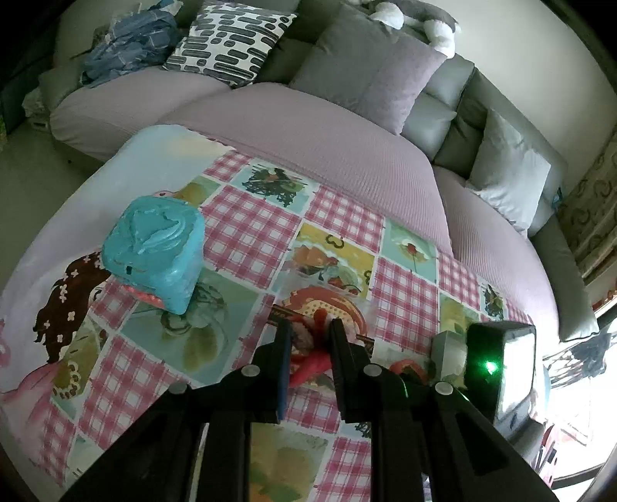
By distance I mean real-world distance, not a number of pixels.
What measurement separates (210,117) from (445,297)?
23.59 inches

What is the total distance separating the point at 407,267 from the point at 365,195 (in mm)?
162

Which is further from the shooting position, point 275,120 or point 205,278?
point 275,120

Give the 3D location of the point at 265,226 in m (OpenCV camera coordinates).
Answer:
(-0.054, -0.051, 0.300)

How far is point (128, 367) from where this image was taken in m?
0.164

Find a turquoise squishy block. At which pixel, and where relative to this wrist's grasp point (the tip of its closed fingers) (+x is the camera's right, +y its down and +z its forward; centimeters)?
(154, 258), offset (-11.2, -4.0, 1.8)

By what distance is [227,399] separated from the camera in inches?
2.47

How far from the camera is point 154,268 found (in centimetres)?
14.5

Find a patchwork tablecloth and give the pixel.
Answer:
(251, 239)

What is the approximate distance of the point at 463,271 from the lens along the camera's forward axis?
39.3 cm

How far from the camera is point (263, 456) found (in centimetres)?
16.5

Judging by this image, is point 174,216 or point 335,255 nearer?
point 174,216

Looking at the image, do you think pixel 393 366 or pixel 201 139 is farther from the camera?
pixel 201 139

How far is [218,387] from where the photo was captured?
0.068 metres

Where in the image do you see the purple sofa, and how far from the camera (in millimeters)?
(309, 127), 508 millimeters

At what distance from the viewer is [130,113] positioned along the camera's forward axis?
1.324ft

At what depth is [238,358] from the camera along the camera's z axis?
0.691 feet

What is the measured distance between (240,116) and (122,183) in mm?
328

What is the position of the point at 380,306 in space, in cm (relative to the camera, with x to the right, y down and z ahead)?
(9.4, 5.3, 29.4)

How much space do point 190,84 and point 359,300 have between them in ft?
2.637
